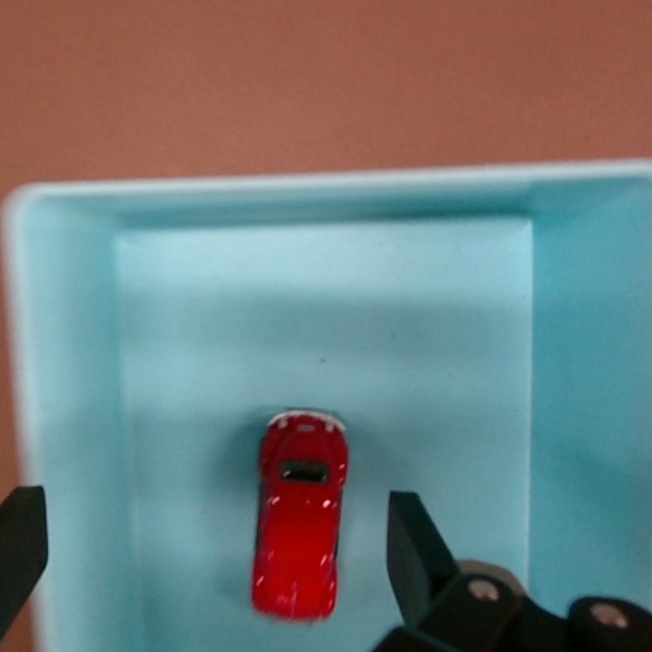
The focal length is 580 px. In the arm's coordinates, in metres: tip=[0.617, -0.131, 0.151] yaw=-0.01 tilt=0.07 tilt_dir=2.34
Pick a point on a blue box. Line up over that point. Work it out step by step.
Blue box: at (478, 314)
Going straight down, the gripper lands at: (252, 384)
Offset right in the image ≈ 0.121 m
Offset up in the image ≈ 0.038 m
Image right, in the arm's axes = (cos(yaw), sin(yaw)) = (cos(-0.01), sin(-0.01)) = (1.000, -0.010)
Image up, in the arm's axes = (-sin(yaw), cos(yaw)) = (0.010, 1.000)
Move = offset right · image right + offset up · image up = 0.121 · (1.000, -0.010) + 0.038 · (0.010, 1.000) = (0.121, 0.037) m
Goal = tip + move = (0.617, -0.131) + (0.121, 0.037) = (0.738, -0.094) m
Distance to move = √(0.121² + 0.037²) = 0.127 m
Lined up already (within 0.02 m)? 0.127 ≥ 0.02, so no
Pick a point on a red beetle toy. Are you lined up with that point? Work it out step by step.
Red beetle toy: at (305, 445)
Going straight down, the gripper lands at: (252, 384)
Offset right in the image ≈ 0.028 m
Offset up in the image ≈ -0.026 m
Image right, in the arm's axes = (cos(yaw), sin(yaw)) = (cos(-0.01), sin(-0.01)) = (1.000, -0.010)
Image up, in the arm's axes = (-sin(yaw), cos(yaw)) = (0.010, 1.000)
Move = offset right · image right + offset up · image up = 0.028 · (1.000, -0.010) + (-0.026) · (0.010, 1.000) = (0.028, -0.026) m
Goal = tip + move = (0.617, -0.131) + (0.028, -0.026) = (0.645, -0.157) m
Distance to move = √(0.028² + (-0.026)²) = 0.038 m
Lined up (within 0.02 m)? 0.038 ≥ 0.02, so no
